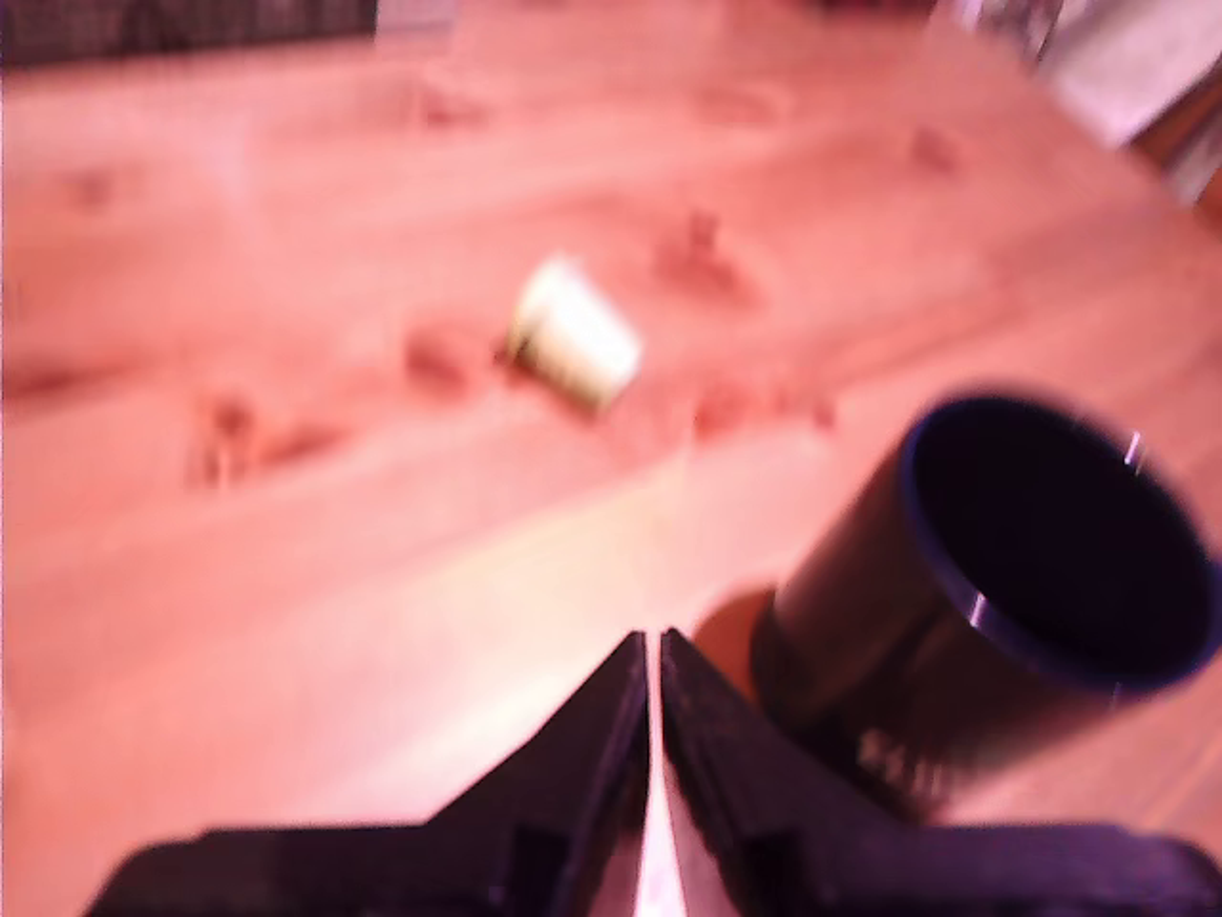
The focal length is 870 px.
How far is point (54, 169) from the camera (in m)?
0.306
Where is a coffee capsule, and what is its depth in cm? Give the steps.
Location: (571, 337)
Edges: (519, 294), (637, 373)
Apparent span = √((637 − 519)² + (373 − 294)²) = 142 px
Actual span ≈ 5.4 cm
Depth = focal length × actual span / apparent span = 870 × 5.4 / 142 = 33.1 cm
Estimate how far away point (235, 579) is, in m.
0.238
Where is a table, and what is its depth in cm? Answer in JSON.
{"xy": [289, 572], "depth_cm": 24.4}
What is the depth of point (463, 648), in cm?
24.4
